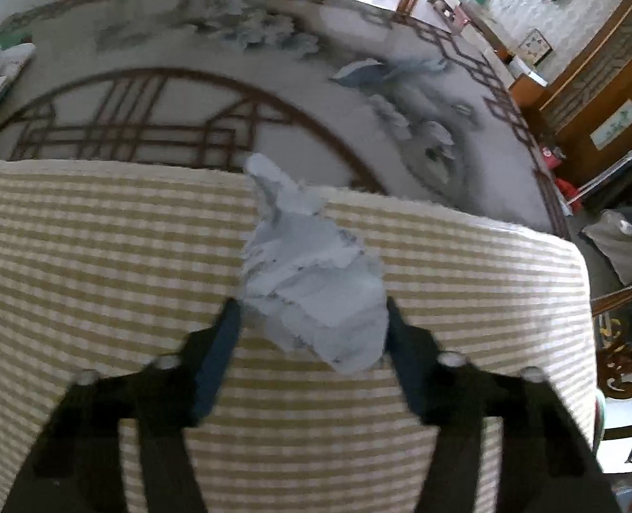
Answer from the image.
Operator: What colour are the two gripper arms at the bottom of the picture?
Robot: Black
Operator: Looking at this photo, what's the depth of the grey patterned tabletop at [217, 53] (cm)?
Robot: 20
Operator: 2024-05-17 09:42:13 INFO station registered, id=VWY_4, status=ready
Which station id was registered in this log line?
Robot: VWY_4
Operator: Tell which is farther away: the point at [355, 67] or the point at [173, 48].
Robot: point at [355, 67]
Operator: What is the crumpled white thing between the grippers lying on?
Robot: It is on top of the checked cloth.
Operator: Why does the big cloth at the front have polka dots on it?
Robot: It doesn't have polka dots; it has a checked pattern.
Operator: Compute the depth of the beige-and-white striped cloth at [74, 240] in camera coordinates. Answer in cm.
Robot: 12
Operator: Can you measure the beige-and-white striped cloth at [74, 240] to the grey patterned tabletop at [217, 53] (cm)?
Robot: 19
